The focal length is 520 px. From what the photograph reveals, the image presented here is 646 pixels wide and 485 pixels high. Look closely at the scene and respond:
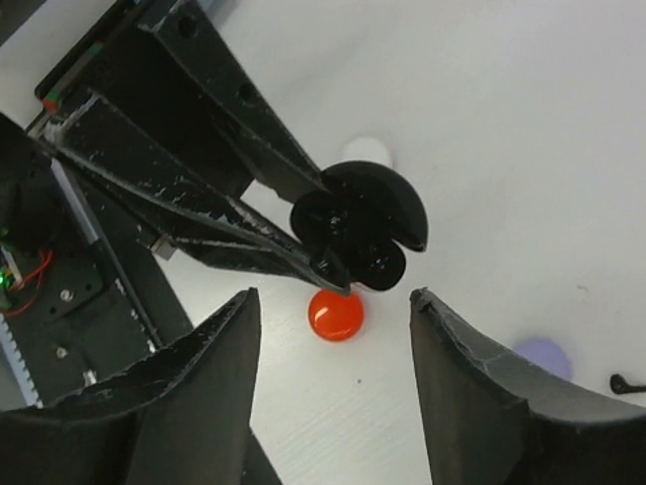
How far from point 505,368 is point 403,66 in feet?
1.550

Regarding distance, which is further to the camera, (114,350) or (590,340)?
(114,350)

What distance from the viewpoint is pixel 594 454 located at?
0.047 metres

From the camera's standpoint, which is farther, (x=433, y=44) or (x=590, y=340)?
(x=433, y=44)

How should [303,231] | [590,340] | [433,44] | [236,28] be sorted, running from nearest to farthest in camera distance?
[303,231]
[590,340]
[433,44]
[236,28]

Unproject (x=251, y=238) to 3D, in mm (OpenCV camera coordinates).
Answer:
(-27, -2, 202)

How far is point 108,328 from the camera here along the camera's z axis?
493 millimetres

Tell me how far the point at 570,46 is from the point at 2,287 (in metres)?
0.597

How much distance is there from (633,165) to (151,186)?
0.439m

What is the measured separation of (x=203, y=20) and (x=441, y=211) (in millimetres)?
330

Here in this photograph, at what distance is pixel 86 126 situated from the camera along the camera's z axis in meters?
0.169

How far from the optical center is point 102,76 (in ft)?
0.589

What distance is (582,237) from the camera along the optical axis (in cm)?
45.0

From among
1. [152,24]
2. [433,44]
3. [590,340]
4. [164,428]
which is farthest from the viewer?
[433,44]

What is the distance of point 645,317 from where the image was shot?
42.6cm

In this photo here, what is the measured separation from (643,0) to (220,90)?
0.495 metres

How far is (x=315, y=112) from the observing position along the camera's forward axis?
0.517 meters

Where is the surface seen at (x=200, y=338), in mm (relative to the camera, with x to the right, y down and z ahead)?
(-24, 19, 105)

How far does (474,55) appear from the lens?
50.6cm

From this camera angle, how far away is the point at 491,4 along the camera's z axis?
0.516 meters

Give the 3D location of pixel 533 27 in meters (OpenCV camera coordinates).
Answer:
(0.208, -0.212, 0.504)

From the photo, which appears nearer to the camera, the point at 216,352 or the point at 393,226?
the point at 216,352

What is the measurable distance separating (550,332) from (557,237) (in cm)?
8.4
